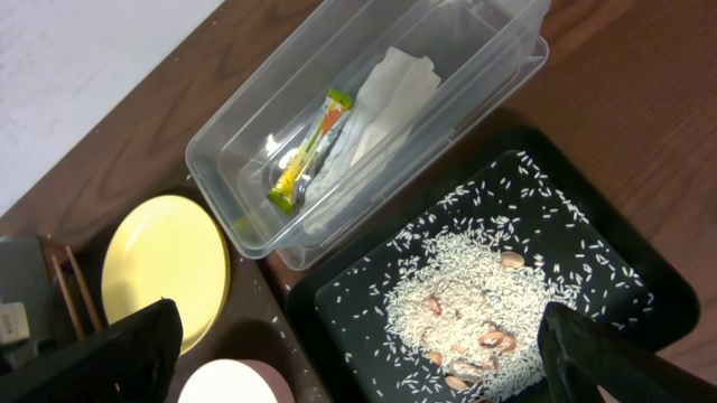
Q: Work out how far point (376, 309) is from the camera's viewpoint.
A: 34.4 cm.
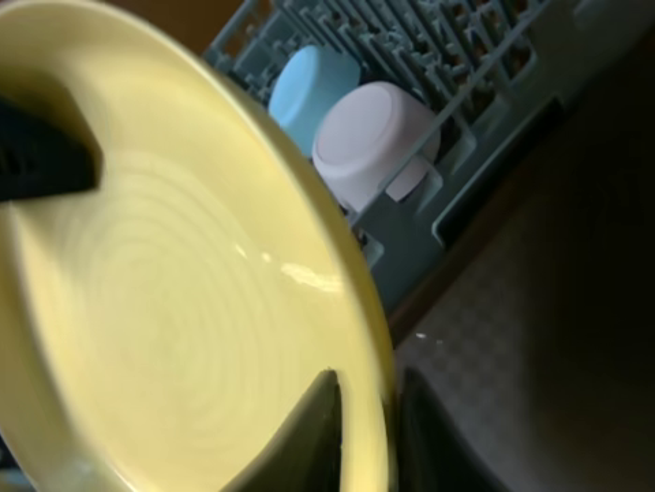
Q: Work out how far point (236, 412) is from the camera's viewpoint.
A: 14.0 cm.
